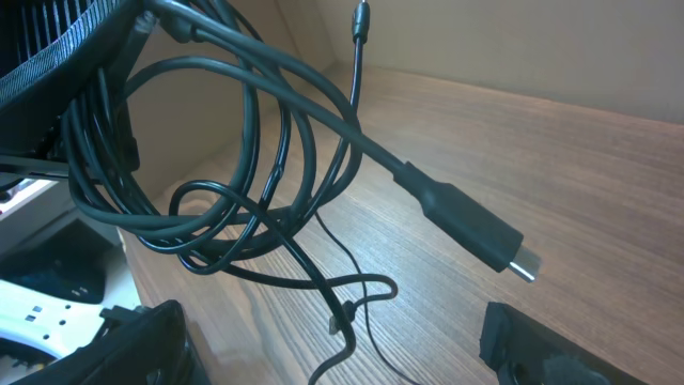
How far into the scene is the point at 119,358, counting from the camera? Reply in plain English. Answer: Depth: 2.6 inches.
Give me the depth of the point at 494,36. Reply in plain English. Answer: Close to 25.5 inches.
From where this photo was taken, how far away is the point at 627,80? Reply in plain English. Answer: Around 20.8 inches.
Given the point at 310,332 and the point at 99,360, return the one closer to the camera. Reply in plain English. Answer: The point at 99,360, by the look of it.
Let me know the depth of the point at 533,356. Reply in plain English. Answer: Approximately 2.8 inches.
